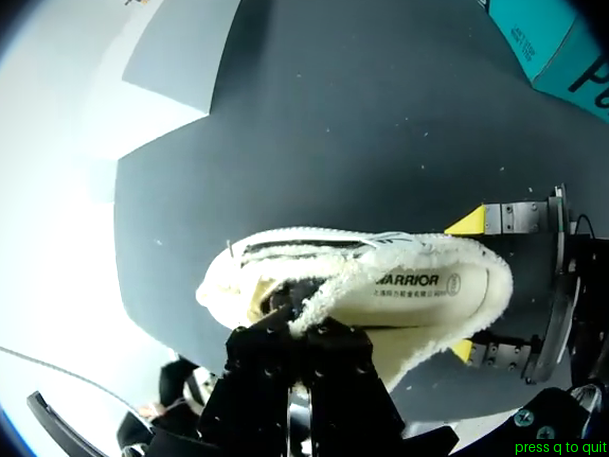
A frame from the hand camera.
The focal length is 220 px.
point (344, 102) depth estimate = 18.9 centimetres
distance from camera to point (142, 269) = 33.9 centimetres
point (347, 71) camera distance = 18.5 centimetres
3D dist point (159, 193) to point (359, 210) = 30.5 centimetres
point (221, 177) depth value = 24.8 centimetres
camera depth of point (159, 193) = 30.3 centimetres
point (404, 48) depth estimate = 15.8 centimetres
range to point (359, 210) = 19.1 centimetres
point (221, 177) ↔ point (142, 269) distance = 26.8 centimetres
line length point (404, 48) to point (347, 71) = 7.0 centimetres
